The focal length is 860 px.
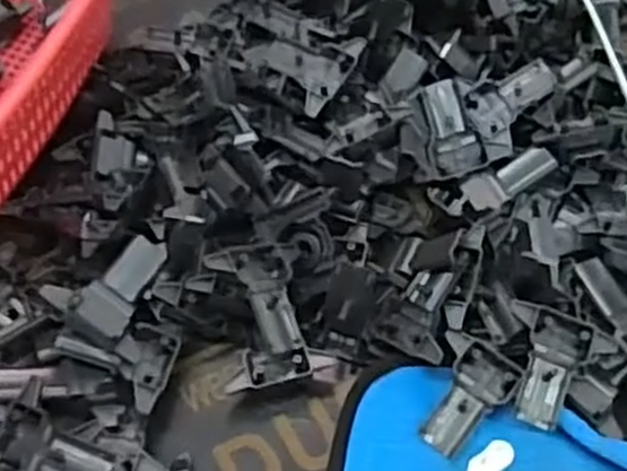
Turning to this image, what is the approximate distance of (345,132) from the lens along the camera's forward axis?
512 millimetres

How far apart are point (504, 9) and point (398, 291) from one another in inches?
7.58

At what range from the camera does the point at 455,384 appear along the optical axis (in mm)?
446

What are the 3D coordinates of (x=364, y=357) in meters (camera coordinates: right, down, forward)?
(0.027, 0.066, 0.461)

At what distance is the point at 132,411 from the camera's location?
0.431 m

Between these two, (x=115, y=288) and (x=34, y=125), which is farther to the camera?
(x=34, y=125)

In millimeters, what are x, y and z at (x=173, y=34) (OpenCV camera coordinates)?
(-89, -128, 568)

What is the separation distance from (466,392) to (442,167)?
147mm

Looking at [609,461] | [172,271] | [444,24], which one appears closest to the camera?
[609,461]

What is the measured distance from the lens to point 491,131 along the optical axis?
1.719 ft

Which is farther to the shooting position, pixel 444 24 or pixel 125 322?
pixel 444 24

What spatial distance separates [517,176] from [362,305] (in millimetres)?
137

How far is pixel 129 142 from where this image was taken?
51.7cm

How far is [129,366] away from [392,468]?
0.474 feet

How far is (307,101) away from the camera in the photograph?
20.57 inches

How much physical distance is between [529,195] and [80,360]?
0.890 feet

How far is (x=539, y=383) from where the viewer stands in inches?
17.14

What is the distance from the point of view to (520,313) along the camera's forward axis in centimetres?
44.2

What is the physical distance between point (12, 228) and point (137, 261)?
0.103 m

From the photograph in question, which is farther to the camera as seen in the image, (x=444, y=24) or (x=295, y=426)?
(x=444, y=24)

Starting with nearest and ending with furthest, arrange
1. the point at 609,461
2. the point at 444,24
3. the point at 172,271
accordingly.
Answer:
the point at 609,461, the point at 172,271, the point at 444,24

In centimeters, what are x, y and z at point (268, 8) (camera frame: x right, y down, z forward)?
(-3.0, -15.1, 58.8)

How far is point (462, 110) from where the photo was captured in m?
0.525
